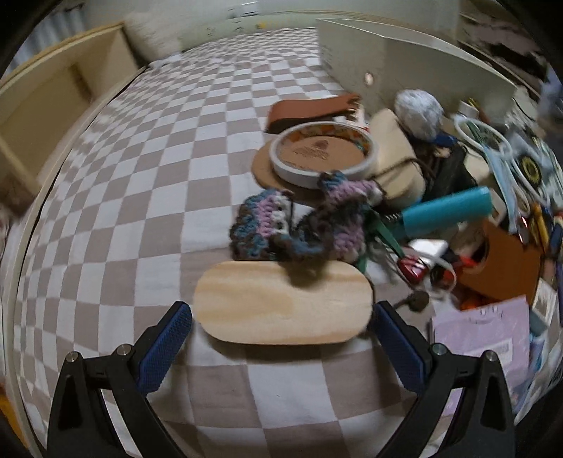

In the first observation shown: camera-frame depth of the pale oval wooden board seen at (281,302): 9.4cm
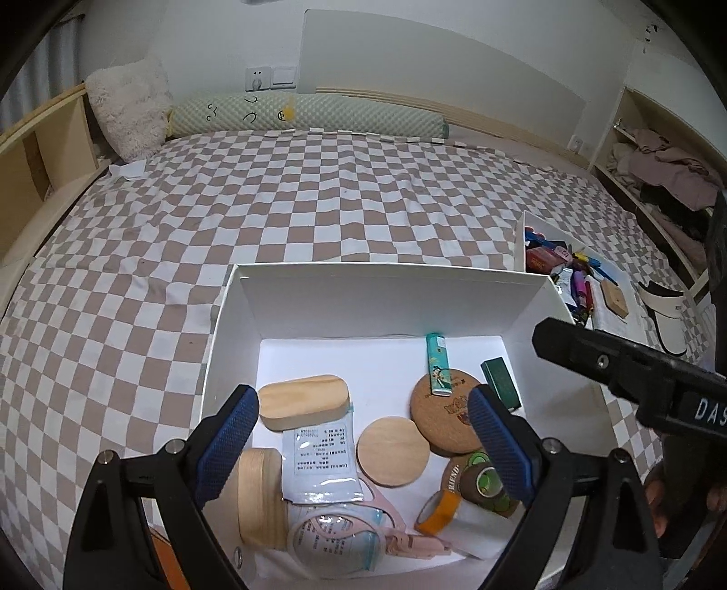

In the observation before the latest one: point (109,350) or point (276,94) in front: point (109,350)
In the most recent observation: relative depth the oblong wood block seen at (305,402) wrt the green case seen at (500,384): -5.0cm
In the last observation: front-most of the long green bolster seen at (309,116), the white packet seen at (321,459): the white packet
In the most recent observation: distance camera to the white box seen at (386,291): 24.6cm
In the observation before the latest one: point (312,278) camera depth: 9.8cm
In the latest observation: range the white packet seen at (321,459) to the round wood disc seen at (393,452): 6.4cm
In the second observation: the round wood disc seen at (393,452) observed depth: 22.4cm
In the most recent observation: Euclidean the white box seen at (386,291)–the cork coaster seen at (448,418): 13.4cm
